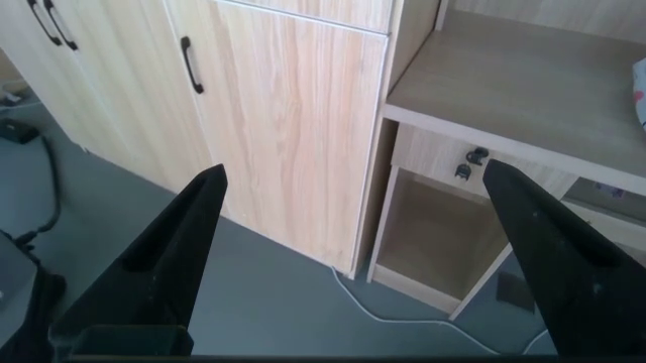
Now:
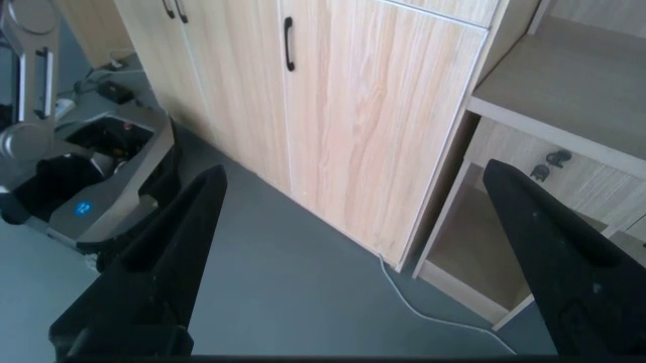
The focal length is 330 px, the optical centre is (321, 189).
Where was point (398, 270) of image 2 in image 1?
[351, 277]
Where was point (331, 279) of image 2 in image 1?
[285, 300]
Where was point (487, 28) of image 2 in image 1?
[386, 34]
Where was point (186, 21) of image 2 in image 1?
[75, 48]
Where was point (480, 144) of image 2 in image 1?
[404, 150]
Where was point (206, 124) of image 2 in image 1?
[126, 155]
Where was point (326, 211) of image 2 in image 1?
[269, 230]
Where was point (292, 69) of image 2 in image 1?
[200, 91]
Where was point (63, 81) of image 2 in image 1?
out of view
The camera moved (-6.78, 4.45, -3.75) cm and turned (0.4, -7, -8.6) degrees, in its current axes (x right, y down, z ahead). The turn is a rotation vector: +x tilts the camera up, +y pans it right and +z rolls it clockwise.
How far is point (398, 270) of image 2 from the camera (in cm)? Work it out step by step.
Same point in image 1: (351, 277)
Lens distortion: small
Without the rotation = (351, 277) rotated by (-0.4, 7, 8.6) degrees = (378, 288)
Shift in x = 378 - 398 = -20 px
Pixels from centre = 378 - 321 = 57 px
Depth = (focal length · move right - pixels from centre · move ahead) / shift = (330 · (-6.78) - 57 · (-3.75)) / (-20) = (-2237.4 - (-213.75)) / (-20) = -2023.65 / (-20) = 101.2 cm
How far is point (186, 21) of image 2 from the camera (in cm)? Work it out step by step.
Same point in image 1: (75, 48)
Lens distortion: small
Without the rotation = (75, 48) rotated by (-0.4, 7, 8.6) degrees = (154, 31)
Shift in x = 154 - 186 = -32 px
Pixels from centre = 154 - 321 = -167 px
Depth = (focal length · move right - pixels from centre · move ahead) / shift = (330 · (-6.78) - (-167) · (-3.75)) / (-32) = (-2237.4 - 626.25) / (-32) = -2863.65 / (-32) = 89.5 cm
